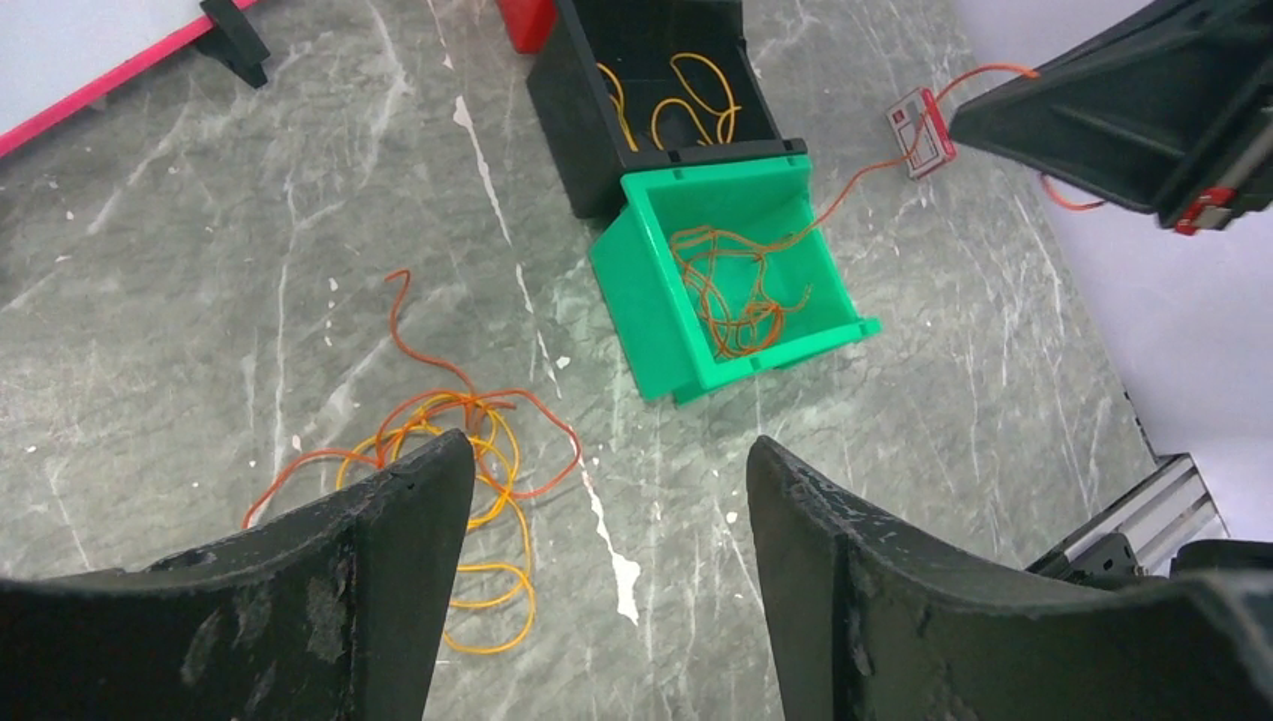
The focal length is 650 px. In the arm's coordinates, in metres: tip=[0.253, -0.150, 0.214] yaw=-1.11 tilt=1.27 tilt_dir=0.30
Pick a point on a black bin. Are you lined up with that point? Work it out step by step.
Black bin: at (625, 33)
Where the gripper would land if it went straight down: (431, 522)
Offset right in the image ≈ 0.074 m
Offset up in the image ≈ 0.299 m
Image right, in the arm's axes = (cos(yaw), sin(yaw)) = (cos(-1.11), sin(-1.11)) = (0.445, -0.896)
Image up, in the arm's axes = (-sin(yaw), cos(yaw)) = (0.896, 0.445)
Move = offset right × image right + offset up × image up = 0.074 × (0.445, -0.896) + 0.299 × (0.896, 0.445) = (0.301, 0.067) m
Goal = tip + move = (0.253, -0.150) + (0.301, 0.067) = (0.554, -0.083) m
Length of the move = √(0.301² + 0.067²) = 0.308 m
Lined up (within 0.02 m)? 0.308 ≥ 0.02, so no
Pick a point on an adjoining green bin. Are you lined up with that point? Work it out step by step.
Adjoining green bin: at (745, 199)
Where the gripper would land if it went straight down: (431, 522)
Offset right in the image ≈ 0.162 m
Offset up in the image ≈ 0.208 m
Image right, in the arm's axes = (cos(yaw), sin(yaw)) = (cos(-1.11), sin(-1.11)) = (0.445, -0.896)
Image up, in the arm's axes = (-sin(yaw), cos(yaw)) = (0.896, 0.445)
Move = offset right × image right + offset up × image up = 0.162 × (0.445, -0.896) + 0.208 × (0.896, 0.445) = (0.258, -0.053) m
Goal = tip + move = (0.253, -0.150) + (0.258, -0.053) = (0.511, -0.203) m
Length of the move = √(0.258² + (-0.053)²) = 0.263 m
Lined up (within 0.02 m)? 0.263 ≥ 0.02, so no
